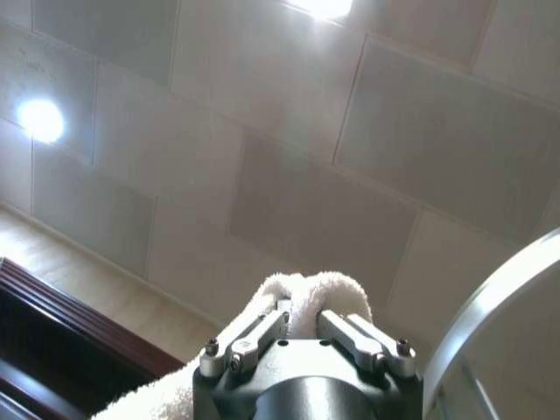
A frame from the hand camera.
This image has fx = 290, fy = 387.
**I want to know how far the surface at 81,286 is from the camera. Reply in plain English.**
The surface at 81,286 is at a depth of 1.073 meters.

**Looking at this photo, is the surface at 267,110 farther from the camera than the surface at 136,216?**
Nope

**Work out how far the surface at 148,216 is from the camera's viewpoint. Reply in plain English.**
The surface at 148,216 appears at a camera distance of 1.118 meters.

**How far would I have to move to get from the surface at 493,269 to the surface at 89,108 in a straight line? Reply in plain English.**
Measured point to point, the surface at 493,269 and the surface at 89,108 are 1.467 meters apart.

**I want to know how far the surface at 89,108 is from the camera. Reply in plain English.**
The surface at 89,108 sits 1.092 meters from the camera.

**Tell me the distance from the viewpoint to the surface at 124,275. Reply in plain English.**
The surface at 124,275 appears at a camera distance of 1.182 meters.

